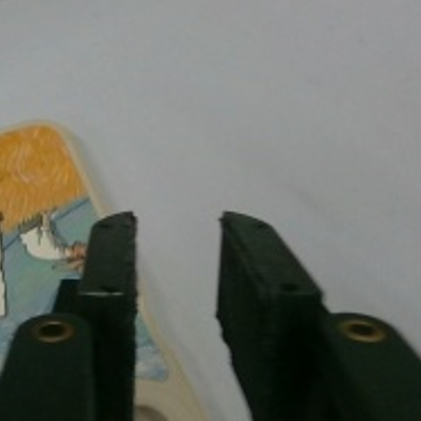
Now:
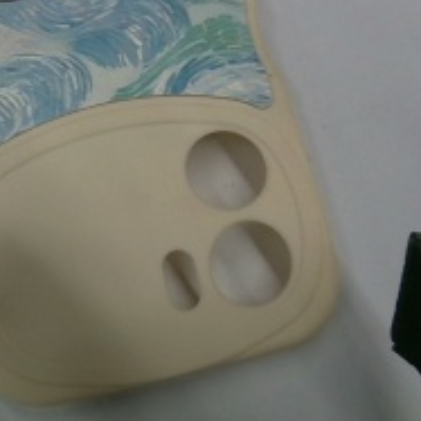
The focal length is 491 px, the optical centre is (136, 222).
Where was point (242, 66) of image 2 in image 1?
[141, 350]
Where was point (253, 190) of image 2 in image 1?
out of view
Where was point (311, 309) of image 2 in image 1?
out of view
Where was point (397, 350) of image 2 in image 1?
on the gripper
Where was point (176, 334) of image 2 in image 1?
out of view
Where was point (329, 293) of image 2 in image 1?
out of view
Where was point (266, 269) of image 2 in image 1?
out of view
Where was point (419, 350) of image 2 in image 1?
on the gripper
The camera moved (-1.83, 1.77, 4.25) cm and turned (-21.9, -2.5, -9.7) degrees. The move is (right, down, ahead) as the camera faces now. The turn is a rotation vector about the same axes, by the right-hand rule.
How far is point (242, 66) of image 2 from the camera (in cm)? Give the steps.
Match in image 1: (141, 350)
Lens distortion: small
Without the rotation = (141, 350) rotated by (21.9, 2.5, 9.7) degrees = (157, 161)
Shift in y = 161 - 66 = 95 px
Pixels from centre = 161 - 222 = -61 px
Depth = (focal length * move down - pixels from centre * move ahead) / shift = (491 * 1.77 - (-61) * 4.25) / 95 = (869.07 - (-259.25)) / 95 = 1128.32 / 95 = 11.9 cm
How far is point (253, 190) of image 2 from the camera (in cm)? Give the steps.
Match in image 1: out of view, so can't triangulate
Estimated depth ≈ 11.8 cm
